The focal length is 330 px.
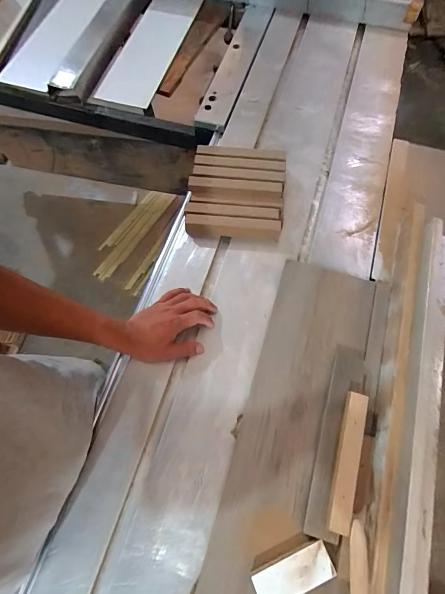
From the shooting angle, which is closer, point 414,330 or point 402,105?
point 414,330

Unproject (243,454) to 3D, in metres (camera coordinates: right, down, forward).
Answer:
(0.030, 0.230, 0.477)

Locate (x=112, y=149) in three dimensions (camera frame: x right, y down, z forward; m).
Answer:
(-0.453, -0.610, 1.350)

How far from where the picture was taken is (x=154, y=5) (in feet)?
3.029

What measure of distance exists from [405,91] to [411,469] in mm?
2186

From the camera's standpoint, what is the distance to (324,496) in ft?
1.433

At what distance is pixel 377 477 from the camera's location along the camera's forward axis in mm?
422

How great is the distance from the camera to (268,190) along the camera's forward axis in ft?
1.985

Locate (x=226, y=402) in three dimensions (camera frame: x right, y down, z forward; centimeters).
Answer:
(0.6, 16.4, 51.0)

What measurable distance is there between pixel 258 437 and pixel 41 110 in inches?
37.51

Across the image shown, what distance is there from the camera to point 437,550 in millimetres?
432

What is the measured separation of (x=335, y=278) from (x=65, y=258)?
1.468 metres

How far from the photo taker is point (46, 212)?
65.90 inches

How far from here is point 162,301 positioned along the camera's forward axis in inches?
21.50

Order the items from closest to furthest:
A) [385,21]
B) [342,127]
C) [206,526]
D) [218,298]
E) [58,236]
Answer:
[206,526] < [218,298] < [342,127] < [385,21] < [58,236]

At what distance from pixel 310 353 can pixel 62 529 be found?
1.409ft

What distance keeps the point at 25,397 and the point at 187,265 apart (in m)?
0.332

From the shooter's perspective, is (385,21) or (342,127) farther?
(385,21)

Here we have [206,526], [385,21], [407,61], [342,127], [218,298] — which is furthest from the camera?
[407,61]

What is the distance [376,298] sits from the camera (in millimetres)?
554

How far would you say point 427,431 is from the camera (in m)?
0.417

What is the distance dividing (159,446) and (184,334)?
0.566ft

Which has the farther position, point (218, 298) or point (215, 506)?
point (218, 298)
